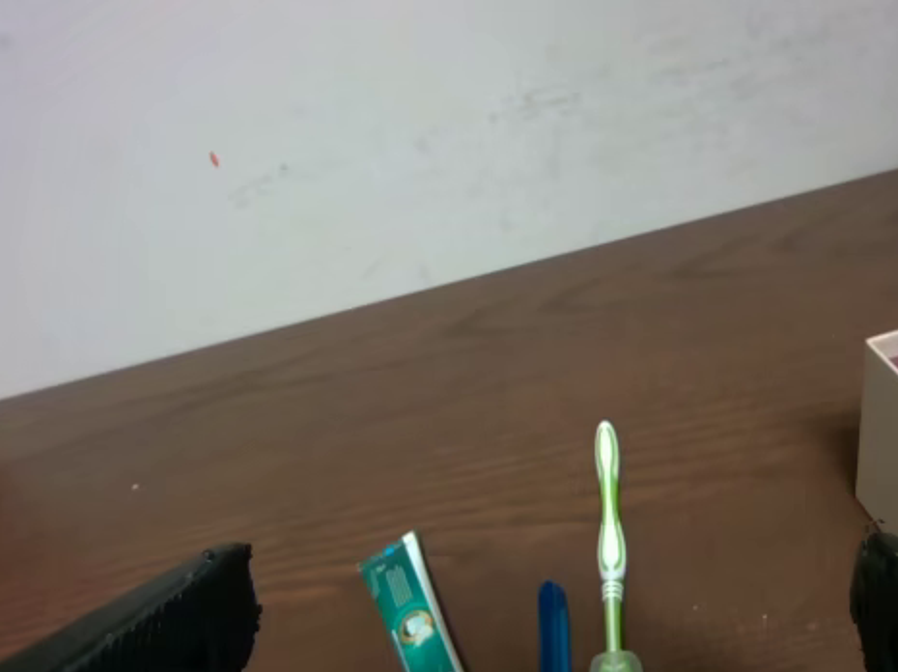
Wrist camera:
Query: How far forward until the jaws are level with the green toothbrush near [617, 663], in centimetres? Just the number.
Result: 9.2
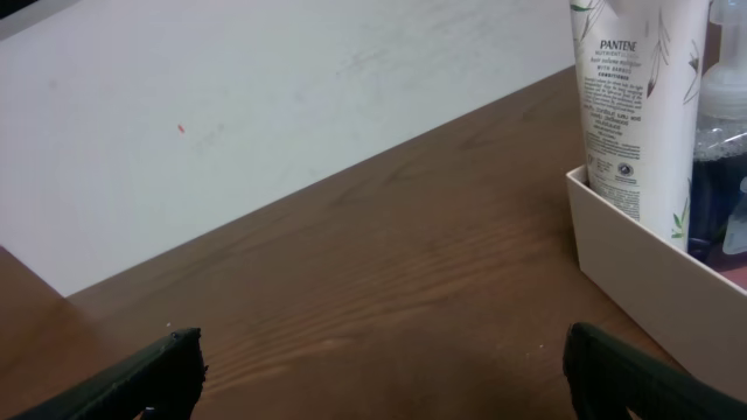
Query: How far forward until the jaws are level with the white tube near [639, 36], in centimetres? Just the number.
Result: 11.1
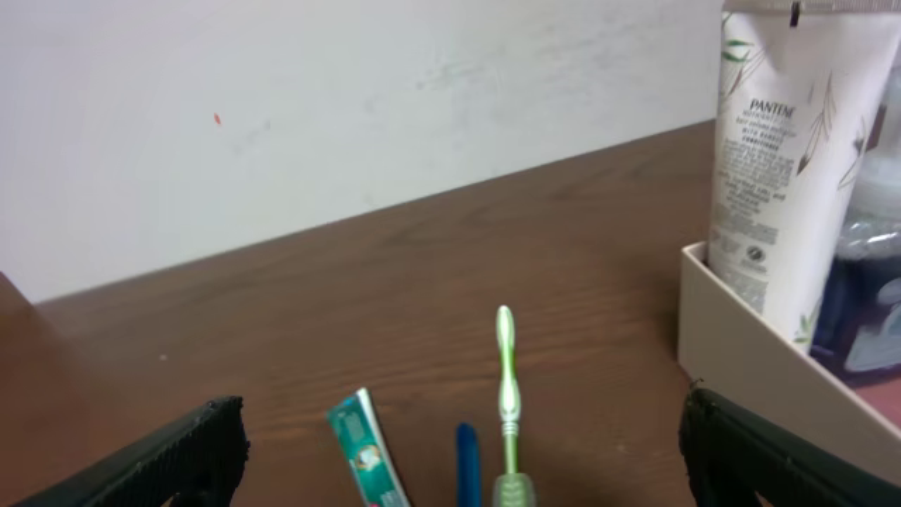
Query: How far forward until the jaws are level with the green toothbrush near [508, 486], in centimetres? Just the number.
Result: 9.1
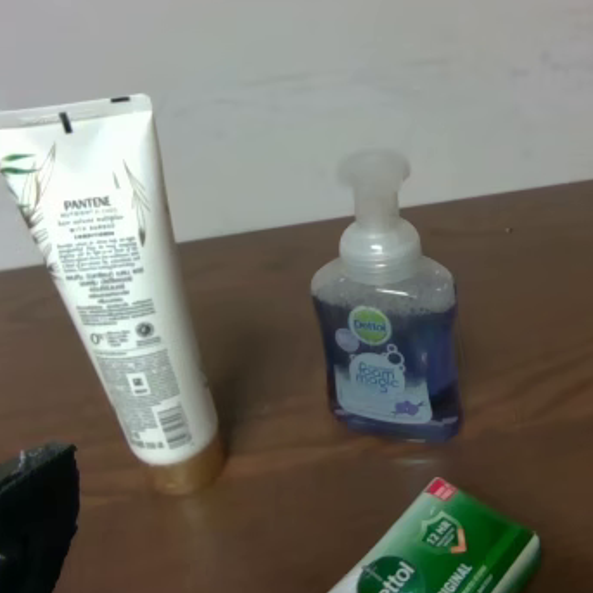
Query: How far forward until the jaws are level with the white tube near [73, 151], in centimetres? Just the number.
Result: 16.1
